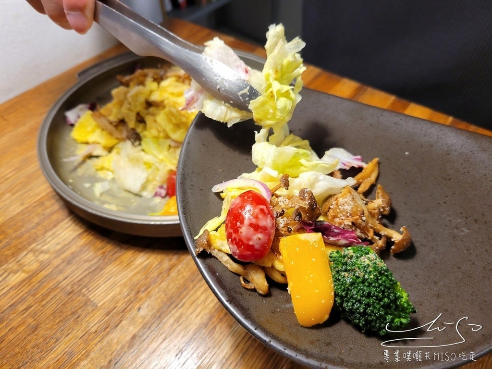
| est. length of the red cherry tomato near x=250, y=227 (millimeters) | 33 |
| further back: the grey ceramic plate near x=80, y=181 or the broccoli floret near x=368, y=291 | grey ceramic plate |
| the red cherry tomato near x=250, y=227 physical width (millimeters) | 23 |
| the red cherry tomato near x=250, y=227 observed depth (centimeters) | 21.4 |
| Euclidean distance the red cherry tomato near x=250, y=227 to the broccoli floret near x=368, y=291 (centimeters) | 5.9 |
